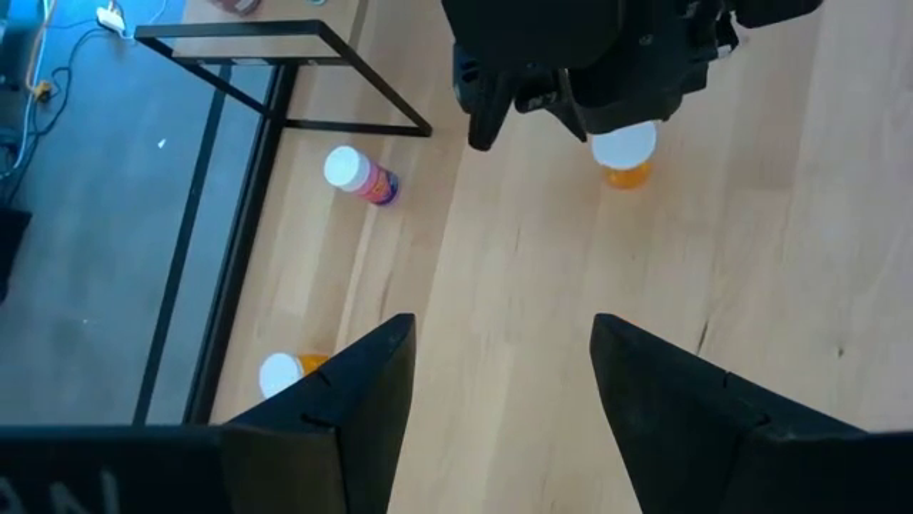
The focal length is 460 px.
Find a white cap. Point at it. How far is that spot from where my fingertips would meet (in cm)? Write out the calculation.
Where the fingertips would meet: pixel (503, 341), depth ~ 11.0 cm
White cap: pixel (622, 147), depth ~ 34.9 cm
Ahead = object depth - fingertip depth = 34.9 - 11.0 = 23.9 cm
Right of the fingertips ~ 11.3 cm
Down from the fingertips ~ -10.4 cm
Distance = sqrt(ahead**2 + right**2 + down**2) = sqrt(23.9**2 + 11.3**2 + (-10.4)**2) = 28.4 cm
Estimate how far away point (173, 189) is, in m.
1.762
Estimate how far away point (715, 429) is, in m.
0.062
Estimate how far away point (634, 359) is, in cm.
8.4
